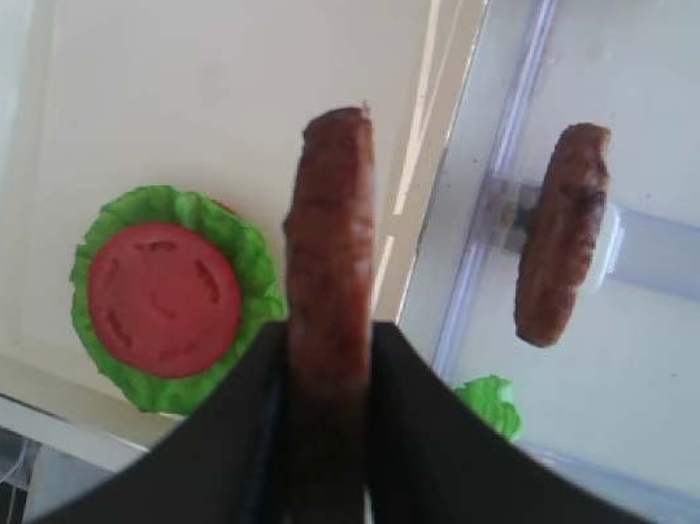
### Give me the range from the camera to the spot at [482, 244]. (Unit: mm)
316 mm

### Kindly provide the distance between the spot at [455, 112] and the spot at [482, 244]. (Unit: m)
0.066 m

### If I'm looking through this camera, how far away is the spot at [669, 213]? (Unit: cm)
29.8 cm

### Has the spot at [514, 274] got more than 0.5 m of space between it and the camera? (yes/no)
no

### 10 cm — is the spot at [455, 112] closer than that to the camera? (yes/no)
no

